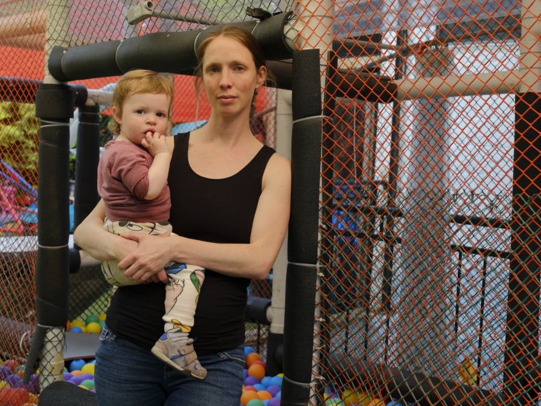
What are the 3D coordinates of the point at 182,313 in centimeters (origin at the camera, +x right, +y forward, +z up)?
(-26, 182, -32)

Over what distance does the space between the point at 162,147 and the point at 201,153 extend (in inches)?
4.9

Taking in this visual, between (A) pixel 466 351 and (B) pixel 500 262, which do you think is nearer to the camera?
(B) pixel 500 262

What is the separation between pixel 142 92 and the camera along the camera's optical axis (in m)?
2.07

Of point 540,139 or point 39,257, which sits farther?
point 39,257

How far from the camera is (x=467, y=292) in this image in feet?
11.7

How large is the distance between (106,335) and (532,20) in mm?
2001

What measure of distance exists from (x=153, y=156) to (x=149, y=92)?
0.22 metres

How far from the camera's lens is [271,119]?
5.45 metres

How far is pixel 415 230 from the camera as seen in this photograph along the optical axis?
4411 mm

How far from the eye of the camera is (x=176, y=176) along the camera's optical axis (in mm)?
1978

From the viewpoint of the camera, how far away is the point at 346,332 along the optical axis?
251 cm

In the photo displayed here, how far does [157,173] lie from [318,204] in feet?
1.77

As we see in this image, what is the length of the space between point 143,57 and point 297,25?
0.91 m

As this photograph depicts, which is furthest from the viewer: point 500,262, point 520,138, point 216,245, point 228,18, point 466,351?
point 466,351

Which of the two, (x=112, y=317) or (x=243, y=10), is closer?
(x=112, y=317)

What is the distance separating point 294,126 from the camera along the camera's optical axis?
2.12 metres

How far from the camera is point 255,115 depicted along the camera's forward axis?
5.08 metres

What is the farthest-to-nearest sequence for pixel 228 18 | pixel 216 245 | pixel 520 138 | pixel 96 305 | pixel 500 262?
1. pixel 96 305
2. pixel 500 262
3. pixel 228 18
4. pixel 520 138
5. pixel 216 245

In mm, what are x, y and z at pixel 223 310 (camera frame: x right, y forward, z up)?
(-143, 1909, -328)

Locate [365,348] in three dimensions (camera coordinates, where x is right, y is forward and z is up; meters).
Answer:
(0.45, 2.94, -0.69)

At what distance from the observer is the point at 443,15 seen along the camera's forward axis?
14.3 ft

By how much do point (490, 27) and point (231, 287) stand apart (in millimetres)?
4067
